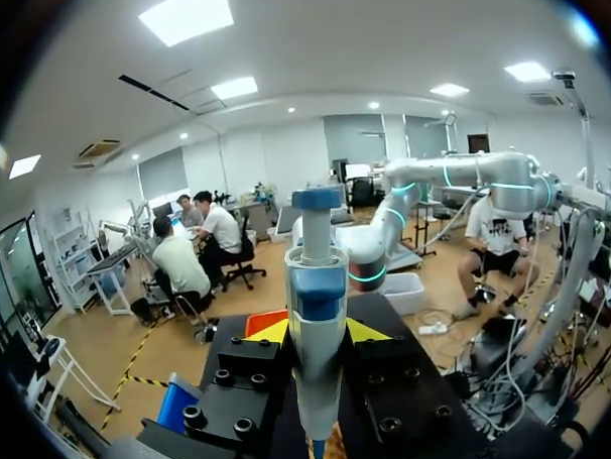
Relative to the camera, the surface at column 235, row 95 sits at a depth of 8.6 ft.
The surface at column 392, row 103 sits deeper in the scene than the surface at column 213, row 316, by 6.1 ft.
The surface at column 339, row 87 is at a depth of 10.3 ft.
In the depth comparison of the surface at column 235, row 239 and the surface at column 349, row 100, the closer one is the surface at column 235, row 239.
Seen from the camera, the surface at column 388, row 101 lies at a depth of 12.3 ft.
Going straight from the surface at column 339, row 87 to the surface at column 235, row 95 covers 5.8 ft.
